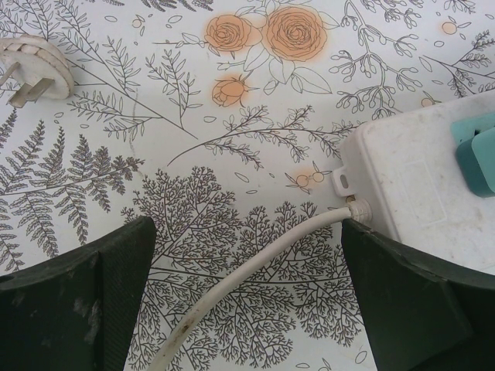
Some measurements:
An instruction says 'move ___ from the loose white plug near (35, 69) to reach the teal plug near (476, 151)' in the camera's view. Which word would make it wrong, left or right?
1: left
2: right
1
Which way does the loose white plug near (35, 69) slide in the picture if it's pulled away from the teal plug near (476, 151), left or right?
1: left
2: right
1
